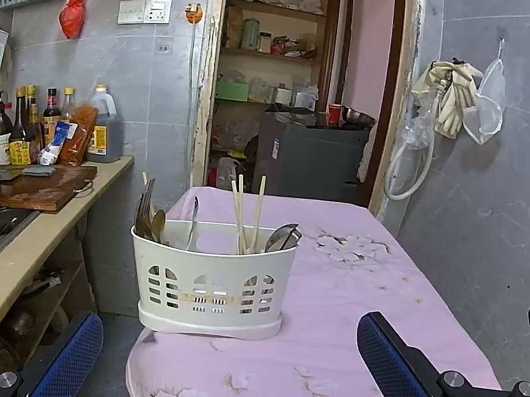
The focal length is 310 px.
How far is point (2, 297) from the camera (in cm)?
34.6
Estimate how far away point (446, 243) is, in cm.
84.3
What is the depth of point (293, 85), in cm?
213.5
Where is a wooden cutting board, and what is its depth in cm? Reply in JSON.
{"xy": [28, 192], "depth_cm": 59.6}
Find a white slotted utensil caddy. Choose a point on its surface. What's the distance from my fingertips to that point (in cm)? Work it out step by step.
Where the fingertips would meet: pixel (230, 306), depth ≈ 13.1 cm
White slotted utensil caddy: pixel (233, 294), depth ≈ 33.4 cm
Ahead = object depth − fingertip depth = 33.4 − 13.1 = 20.3 cm
Right of the fingertips ≈ 0.4 cm
Down from the fingertips ≈ 4.0 cm
Distance = √(ahead² + right² + down²) = √(20.3² + 0.4² + 4.0²) = 20.7 cm
